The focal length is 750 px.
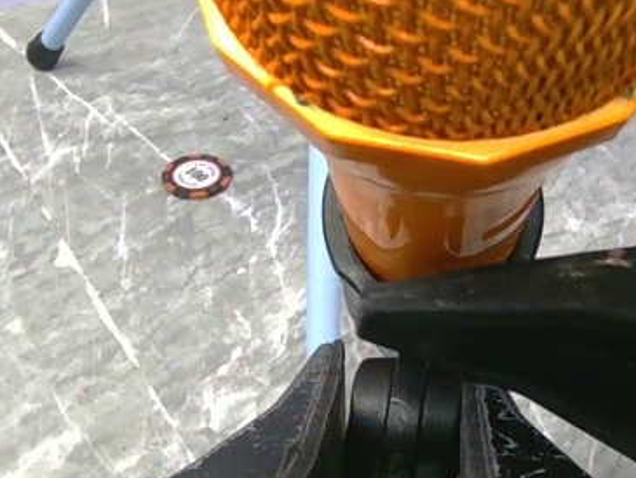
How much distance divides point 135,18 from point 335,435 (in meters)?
0.563

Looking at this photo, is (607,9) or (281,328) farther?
(281,328)

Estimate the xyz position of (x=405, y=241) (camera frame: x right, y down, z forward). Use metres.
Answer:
(0.012, 0.000, 0.103)

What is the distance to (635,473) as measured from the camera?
0.310 meters

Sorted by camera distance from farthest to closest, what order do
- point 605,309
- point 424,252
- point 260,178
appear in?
point 260,178
point 424,252
point 605,309

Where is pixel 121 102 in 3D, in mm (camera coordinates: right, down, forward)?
(-126, -89, 527)

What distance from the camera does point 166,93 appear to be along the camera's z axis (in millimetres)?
534

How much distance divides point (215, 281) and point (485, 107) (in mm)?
339

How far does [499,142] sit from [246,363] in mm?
300

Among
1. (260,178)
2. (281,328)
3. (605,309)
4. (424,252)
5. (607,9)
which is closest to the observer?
(607,9)

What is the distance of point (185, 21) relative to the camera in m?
0.608

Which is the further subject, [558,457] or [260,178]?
[260,178]

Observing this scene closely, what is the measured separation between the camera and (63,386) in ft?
1.171

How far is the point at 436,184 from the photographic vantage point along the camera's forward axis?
81 millimetres

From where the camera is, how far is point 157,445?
0.332 meters

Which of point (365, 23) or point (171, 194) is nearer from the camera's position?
point (365, 23)

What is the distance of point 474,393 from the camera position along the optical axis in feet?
0.372

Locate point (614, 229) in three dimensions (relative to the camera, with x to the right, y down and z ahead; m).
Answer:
(0.177, -0.006, 0.429)

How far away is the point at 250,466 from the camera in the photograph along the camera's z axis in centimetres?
8.7

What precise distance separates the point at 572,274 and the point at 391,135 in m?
0.032

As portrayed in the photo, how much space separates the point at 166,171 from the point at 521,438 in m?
0.396

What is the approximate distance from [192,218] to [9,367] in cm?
12.3

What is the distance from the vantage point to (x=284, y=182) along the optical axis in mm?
464
